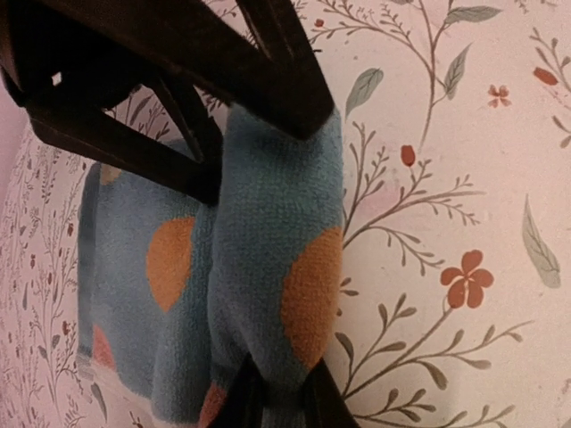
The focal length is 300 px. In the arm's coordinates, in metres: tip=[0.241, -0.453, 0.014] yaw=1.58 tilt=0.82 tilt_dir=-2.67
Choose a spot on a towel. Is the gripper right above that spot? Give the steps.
Towel: pixel (149, 272)
Spot straight below the gripper: (284, 363)
Gap right in the picture ≈ -0.071 m
Gap up in the picture ≈ 0.032 m
Picture right, in the arm's axes = (cos(yaw), sin(yaw)) = (cos(1.58), sin(1.58)) = (-0.009, 1.000)
Picture up, in the arm's axes = (-sin(yaw), cos(yaw)) = (-1.000, -0.009)
Move = gap right · picture right + gap up · picture up = -0.071 · (-0.009, 1.000) + 0.032 · (-1.000, -0.009) = (-0.031, -0.071) m
Goal = tip + move = (0.241, -0.453) + (-0.031, -0.071) = (0.210, -0.524) m
Length of the move = √((-0.031)² + (-0.071)²) = 0.077 m
Lined up (within 0.02 m)? 0.077 ≥ 0.02, so no
